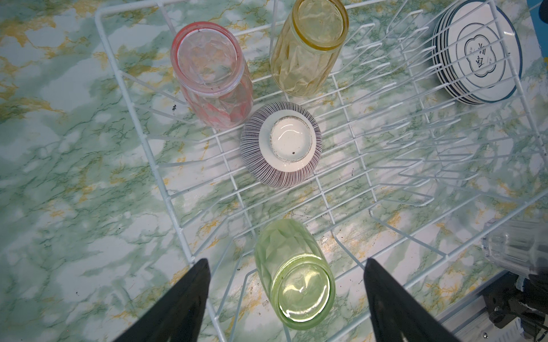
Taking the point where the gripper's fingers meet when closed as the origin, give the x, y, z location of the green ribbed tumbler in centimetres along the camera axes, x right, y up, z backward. (1.0, -5.2, -8.5)
